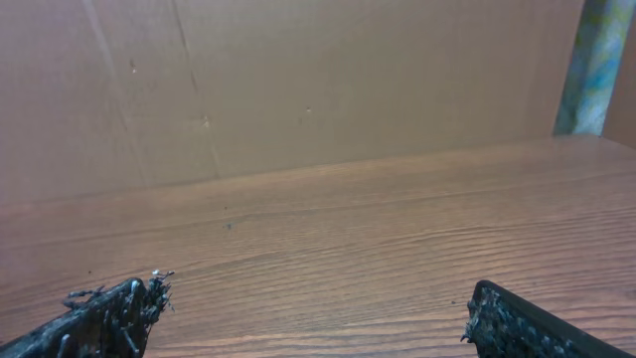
1. Which one is less deep in the scene, the spot at pixel (520, 30) or the spot at pixel (269, 327)?
The spot at pixel (269, 327) is closest.
2. What's the distance to the spot at pixel (128, 291) from the camera position?
Looks like 3.2 inches.
3. Estimate the camera's range to the spot at pixel (176, 338).
Somewhere near 12.1 inches.
